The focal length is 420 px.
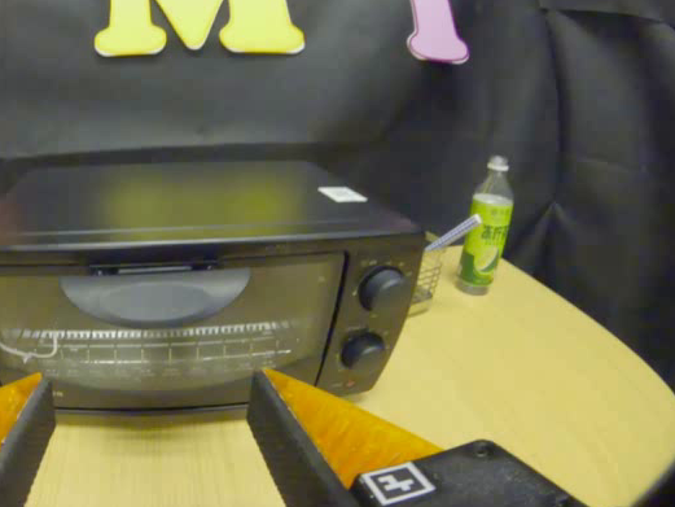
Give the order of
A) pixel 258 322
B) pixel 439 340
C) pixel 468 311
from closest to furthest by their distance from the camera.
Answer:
pixel 258 322 → pixel 439 340 → pixel 468 311

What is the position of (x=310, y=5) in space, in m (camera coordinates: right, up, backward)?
(0.001, 0.479, -0.626)

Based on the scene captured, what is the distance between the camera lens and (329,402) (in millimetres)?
131

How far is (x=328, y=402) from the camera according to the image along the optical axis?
0.428ft

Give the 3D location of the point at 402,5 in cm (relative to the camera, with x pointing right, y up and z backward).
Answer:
(18.1, 51.1, -68.2)

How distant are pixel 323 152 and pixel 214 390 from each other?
0.502 meters

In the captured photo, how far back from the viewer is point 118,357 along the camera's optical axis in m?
0.246

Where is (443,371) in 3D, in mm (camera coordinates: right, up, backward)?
(123, -137, -427)

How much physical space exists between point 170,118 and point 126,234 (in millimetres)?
420

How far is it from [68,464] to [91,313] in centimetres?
14.9

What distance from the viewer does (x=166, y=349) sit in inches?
10.15

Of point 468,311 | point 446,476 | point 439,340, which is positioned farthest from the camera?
point 468,311

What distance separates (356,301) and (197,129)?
44.1 cm

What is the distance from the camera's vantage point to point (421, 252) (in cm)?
29.6

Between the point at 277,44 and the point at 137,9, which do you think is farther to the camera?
the point at 277,44

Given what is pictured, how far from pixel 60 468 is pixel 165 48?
63.8 centimetres

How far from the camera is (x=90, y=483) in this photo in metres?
0.223

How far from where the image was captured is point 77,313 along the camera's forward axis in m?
0.217

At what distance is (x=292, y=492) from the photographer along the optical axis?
0.338 feet

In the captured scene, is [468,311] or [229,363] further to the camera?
[468,311]

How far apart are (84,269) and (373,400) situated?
0.941 ft

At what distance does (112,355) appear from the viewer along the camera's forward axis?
0.243 m
